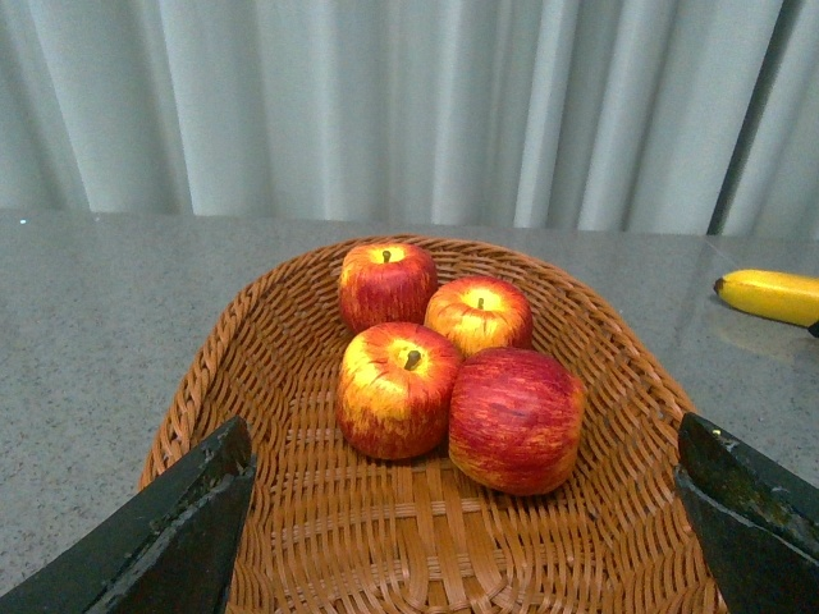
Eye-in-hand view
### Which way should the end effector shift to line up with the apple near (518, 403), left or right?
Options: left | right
right

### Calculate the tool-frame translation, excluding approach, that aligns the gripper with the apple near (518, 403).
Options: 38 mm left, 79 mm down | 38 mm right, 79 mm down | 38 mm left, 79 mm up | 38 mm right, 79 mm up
38 mm right, 79 mm down

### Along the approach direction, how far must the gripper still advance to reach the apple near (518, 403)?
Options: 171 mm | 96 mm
96 mm

